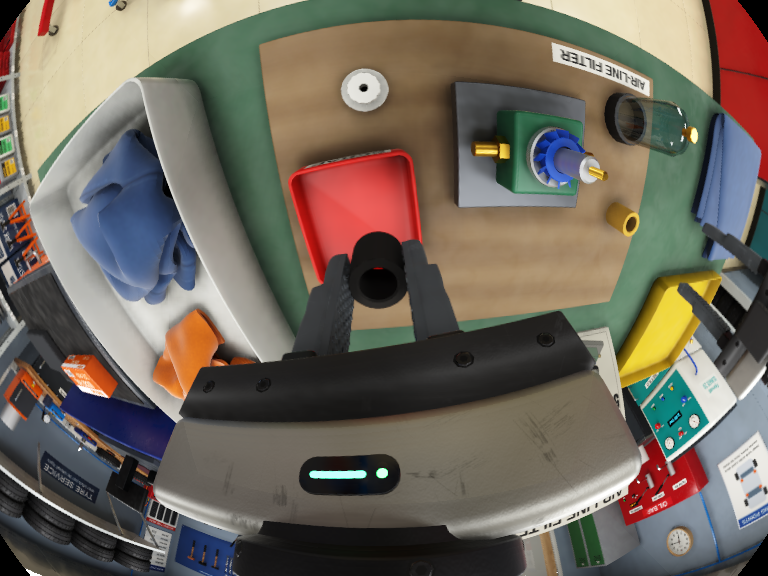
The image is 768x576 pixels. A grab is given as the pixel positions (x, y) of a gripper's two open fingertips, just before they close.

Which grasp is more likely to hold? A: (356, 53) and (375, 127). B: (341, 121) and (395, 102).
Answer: A

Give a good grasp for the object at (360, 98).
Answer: [[337, 101], [391, 79]]

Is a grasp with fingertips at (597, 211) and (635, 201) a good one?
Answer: Yes

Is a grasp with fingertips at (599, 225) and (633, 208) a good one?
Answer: Yes

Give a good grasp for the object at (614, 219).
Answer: [[608, 234], [625, 196]]

